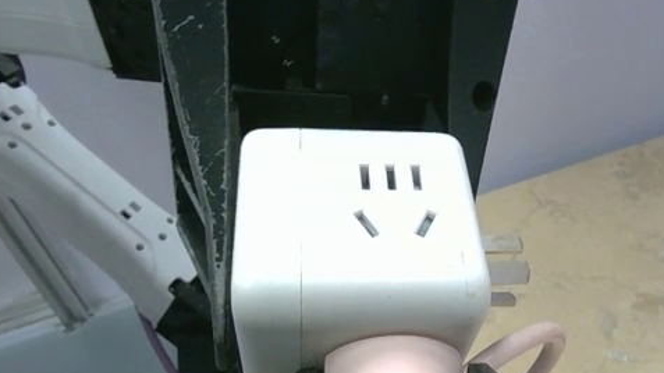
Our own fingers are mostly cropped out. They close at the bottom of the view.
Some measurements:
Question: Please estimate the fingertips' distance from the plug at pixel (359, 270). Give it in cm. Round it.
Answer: ~3 cm

